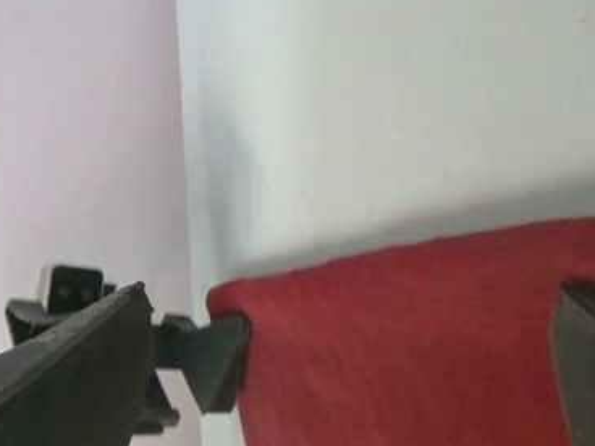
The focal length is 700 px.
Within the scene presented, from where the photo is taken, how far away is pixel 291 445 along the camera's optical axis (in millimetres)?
396

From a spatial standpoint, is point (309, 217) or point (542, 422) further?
point (309, 217)

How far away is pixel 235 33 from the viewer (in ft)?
1.44

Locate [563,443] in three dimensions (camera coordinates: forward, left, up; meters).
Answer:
(0.157, -0.062, -0.051)

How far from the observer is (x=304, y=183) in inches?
13.08

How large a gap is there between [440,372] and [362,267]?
0.06 metres

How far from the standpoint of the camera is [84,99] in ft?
2.38

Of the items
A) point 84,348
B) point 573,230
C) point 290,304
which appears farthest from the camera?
point 290,304

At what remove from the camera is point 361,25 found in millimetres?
248

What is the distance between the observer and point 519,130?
165 mm

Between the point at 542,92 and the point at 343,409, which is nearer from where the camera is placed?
the point at 542,92

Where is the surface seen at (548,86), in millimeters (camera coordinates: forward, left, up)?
(152, -57, 31)

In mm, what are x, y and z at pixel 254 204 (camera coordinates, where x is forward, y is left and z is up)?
(434, 25, 12)

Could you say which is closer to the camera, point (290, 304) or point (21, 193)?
point (290, 304)

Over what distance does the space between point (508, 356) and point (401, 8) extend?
112 millimetres

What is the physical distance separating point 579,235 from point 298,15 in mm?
208

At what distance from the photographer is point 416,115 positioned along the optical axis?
8.47 inches

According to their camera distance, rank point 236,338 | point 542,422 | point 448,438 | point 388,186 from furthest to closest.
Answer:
point 236,338 → point 388,186 → point 448,438 → point 542,422

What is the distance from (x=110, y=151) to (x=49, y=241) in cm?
11.7

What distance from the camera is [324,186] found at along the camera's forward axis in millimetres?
305

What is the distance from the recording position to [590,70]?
13.9 centimetres

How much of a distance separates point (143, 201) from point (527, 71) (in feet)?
2.16

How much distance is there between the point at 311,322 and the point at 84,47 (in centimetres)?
48.9
